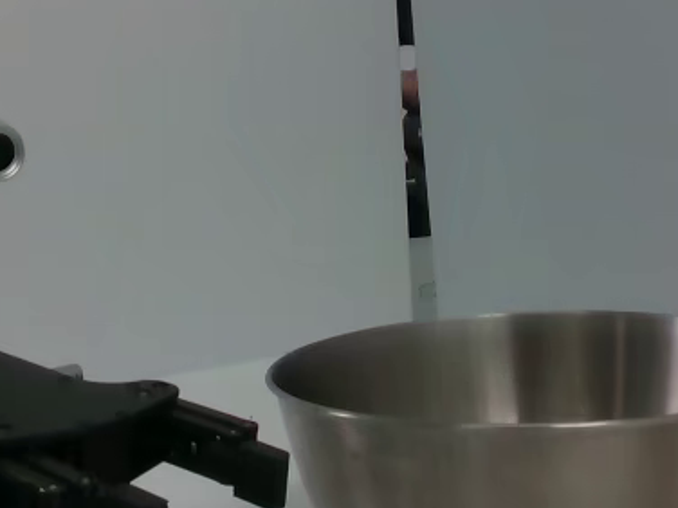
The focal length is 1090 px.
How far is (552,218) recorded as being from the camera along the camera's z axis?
884 mm

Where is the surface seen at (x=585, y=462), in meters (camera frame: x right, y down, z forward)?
(0.079, 0.067, 0.356)

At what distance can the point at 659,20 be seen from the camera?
29.96 inches

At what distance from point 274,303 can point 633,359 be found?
50.6cm

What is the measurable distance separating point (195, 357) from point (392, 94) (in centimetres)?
30.8

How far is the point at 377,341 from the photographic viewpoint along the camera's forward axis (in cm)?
53.1

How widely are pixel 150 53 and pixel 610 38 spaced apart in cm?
37.1

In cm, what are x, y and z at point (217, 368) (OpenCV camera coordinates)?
(-10.5, 9.9, 94.9)

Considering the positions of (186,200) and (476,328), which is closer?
(476,328)

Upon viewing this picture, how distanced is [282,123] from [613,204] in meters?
0.31

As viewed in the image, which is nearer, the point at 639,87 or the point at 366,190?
the point at 639,87

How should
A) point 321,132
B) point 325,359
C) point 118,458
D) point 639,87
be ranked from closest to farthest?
point 118,458 < point 325,359 < point 639,87 < point 321,132

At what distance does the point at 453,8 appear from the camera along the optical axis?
3.147 feet

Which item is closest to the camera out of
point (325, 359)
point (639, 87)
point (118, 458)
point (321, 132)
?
point (118, 458)

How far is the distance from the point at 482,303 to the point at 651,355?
47.8 cm

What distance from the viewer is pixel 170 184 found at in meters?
0.92

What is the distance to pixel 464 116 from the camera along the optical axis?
38.11 inches

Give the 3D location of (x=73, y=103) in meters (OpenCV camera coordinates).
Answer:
(-0.214, -0.121, 0.875)

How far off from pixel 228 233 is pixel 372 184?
154 mm

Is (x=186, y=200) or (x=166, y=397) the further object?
(x=186, y=200)

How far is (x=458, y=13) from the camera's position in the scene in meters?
0.95

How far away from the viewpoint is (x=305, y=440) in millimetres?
412

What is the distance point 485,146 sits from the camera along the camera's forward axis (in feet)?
3.10
